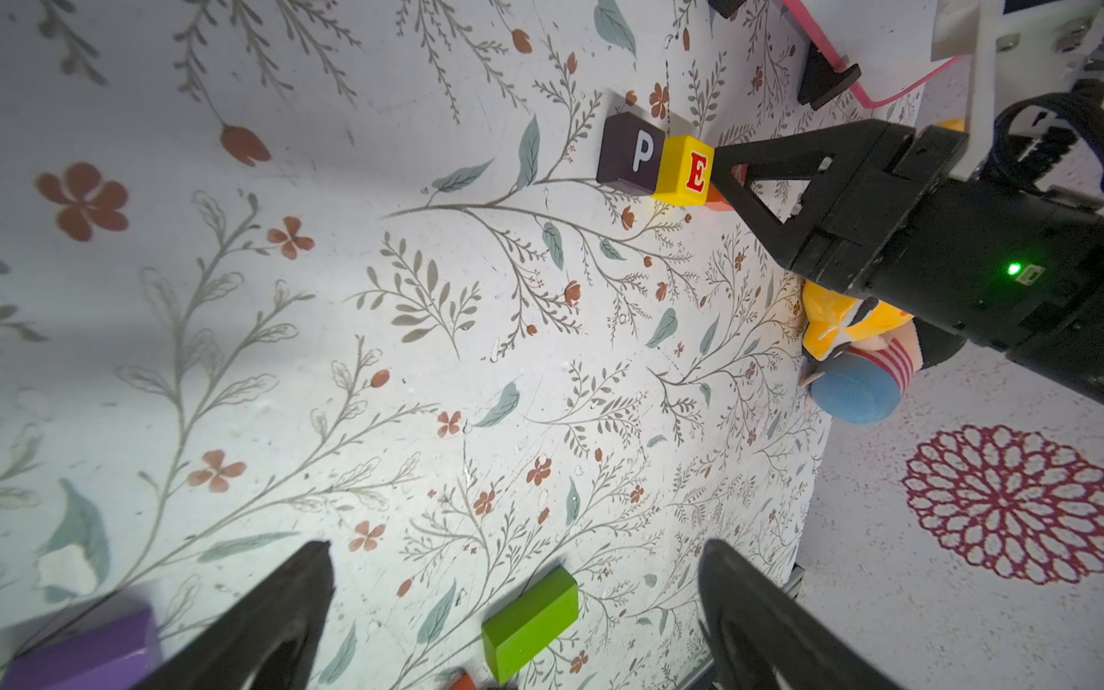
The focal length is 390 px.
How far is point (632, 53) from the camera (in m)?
0.190
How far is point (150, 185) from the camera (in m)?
0.104
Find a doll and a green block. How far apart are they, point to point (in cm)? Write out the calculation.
Doll: pixel (855, 357), depth ~ 39.4 cm
Green block: pixel (533, 622), depth ~ 21.8 cm
Difference in the image plane ~ 36.0 cm
Depth difference = 39.4 - 21.8 = 17.6 cm
Total distance = sqrt(difference in the image plane**2 + depth difference**2) = sqrt(36.0**2 + 17.6**2) = 40.1 cm
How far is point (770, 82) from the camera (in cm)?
26.5
